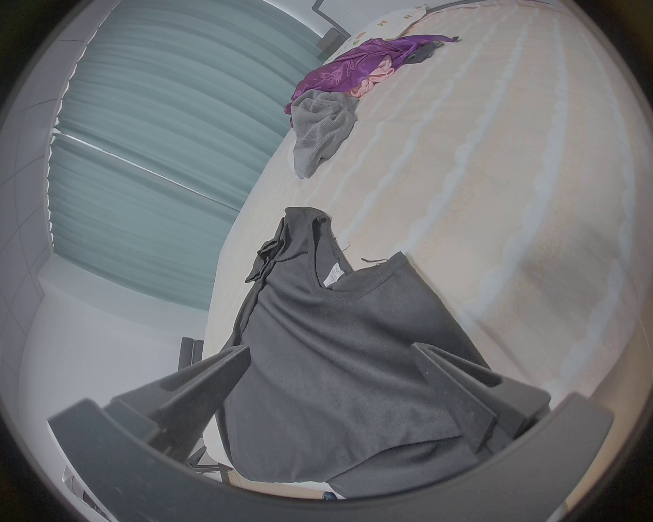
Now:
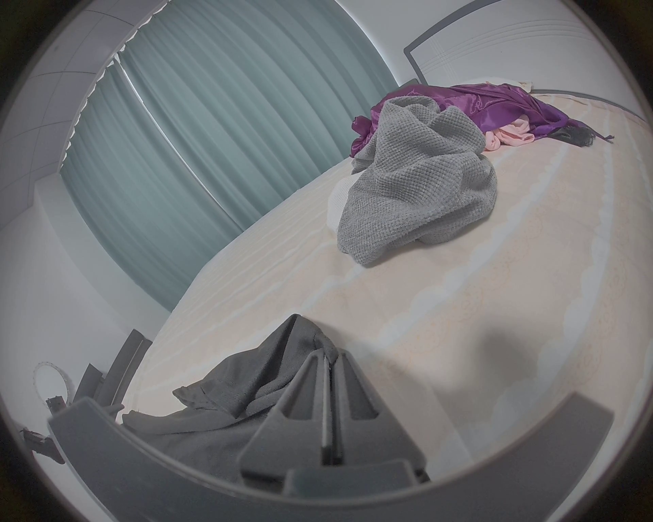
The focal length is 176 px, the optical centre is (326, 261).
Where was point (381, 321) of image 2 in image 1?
[313, 189]
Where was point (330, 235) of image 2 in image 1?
[293, 173]
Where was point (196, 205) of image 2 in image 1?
[193, 209]
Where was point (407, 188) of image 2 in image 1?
[310, 141]
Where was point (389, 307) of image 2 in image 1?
[315, 184]
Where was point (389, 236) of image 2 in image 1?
[309, 161]
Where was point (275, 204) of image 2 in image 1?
[256, 179]
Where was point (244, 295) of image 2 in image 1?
[264, 227]
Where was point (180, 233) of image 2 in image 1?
[188, 239]
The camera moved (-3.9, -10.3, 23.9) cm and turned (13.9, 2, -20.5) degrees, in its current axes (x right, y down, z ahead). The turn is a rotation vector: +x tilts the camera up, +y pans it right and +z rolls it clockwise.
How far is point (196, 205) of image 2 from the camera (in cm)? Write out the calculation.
In image 1: (193, 209)
Lens distortion: too large to triangulate
Depth ~ 121.4 cm
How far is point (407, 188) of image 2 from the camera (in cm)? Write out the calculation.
In image 1: (310, 141)
Lens distortion: too large to triangulate
Depth ~ 12.8 cm
